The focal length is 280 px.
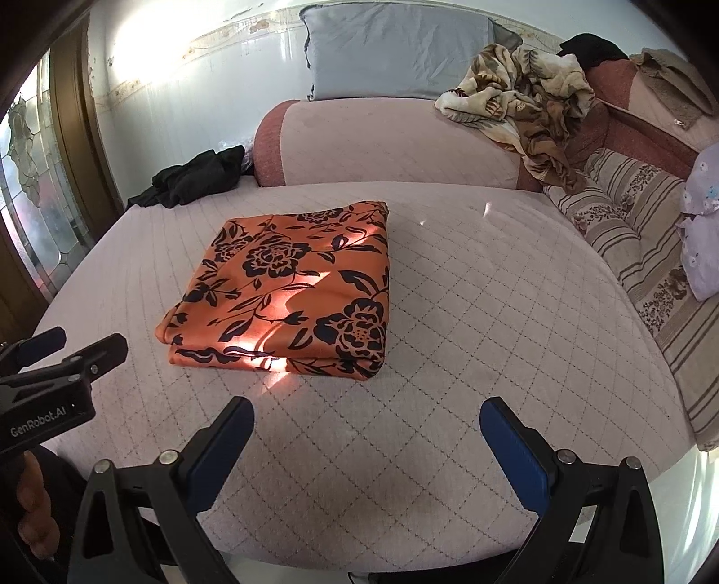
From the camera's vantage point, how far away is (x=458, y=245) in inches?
15.49

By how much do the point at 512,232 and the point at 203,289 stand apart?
47.6cm

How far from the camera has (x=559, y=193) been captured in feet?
1.689

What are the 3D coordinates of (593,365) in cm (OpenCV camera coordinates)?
(25.9, 5.5, 22.8)

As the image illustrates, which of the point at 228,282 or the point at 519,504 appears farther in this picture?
the point at 228,282

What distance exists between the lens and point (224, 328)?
0.226 m

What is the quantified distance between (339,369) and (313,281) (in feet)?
0.300

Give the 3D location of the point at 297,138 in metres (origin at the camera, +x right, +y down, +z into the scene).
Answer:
(-0.170, -0.448, 0.574)

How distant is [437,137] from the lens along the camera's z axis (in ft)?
1.844

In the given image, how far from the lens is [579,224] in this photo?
1.456ft

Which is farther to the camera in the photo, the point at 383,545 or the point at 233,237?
the point at 233,237

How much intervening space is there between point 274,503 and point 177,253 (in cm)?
45.1

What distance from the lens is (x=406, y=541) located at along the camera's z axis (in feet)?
0.483

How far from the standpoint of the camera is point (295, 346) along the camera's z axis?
0.214 metres

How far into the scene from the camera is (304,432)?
209mm

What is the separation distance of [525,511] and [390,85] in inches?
35.53

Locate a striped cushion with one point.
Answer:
(638, 234)

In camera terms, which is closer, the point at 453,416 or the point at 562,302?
the point at 453,416
